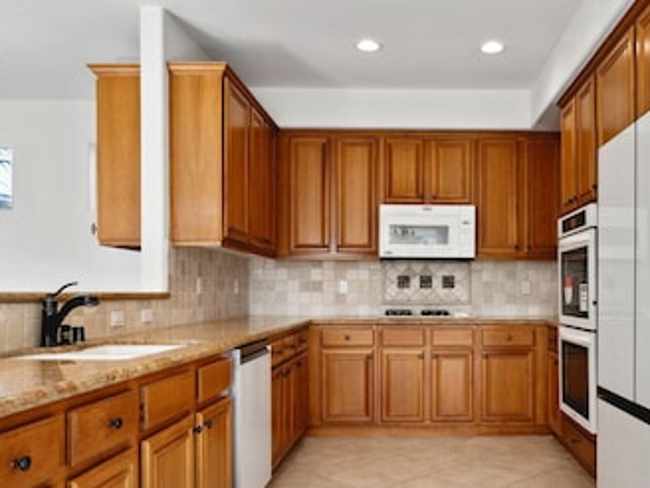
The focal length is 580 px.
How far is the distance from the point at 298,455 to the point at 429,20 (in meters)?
2.82

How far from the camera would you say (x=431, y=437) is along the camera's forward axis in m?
4.11

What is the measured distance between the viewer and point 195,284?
3825 millimetres

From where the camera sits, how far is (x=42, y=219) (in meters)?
5.75

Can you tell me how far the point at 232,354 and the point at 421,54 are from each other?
8.02ft

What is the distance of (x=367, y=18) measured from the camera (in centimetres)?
350

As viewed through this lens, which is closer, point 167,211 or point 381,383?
point 167,211

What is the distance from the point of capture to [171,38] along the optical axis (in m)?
3.62

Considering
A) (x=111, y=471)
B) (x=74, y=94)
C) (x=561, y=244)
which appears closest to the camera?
(x=111, y=471)

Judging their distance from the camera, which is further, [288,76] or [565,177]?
[288,76]

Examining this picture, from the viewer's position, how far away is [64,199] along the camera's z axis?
573 cm

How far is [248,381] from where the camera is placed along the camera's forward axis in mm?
2726

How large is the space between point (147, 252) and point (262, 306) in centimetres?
170

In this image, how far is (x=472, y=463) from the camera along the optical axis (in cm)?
345

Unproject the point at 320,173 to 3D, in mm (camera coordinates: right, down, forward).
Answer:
(-7, -539, 4730)

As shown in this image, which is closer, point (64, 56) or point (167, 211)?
point (167, 211)

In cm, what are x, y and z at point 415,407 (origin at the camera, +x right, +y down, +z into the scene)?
(67, 121, 417)

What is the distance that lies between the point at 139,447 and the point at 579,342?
219cm

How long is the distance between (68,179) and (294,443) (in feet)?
11.0

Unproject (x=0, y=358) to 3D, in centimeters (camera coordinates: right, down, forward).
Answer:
(-98, 36, 197)

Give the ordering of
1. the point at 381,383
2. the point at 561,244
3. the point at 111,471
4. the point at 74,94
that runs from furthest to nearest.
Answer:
the point at 74,94
the point at 381,383
the point at 561,244
the point at 111,471

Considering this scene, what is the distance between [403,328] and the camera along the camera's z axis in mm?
4226

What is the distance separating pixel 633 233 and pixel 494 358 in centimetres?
238
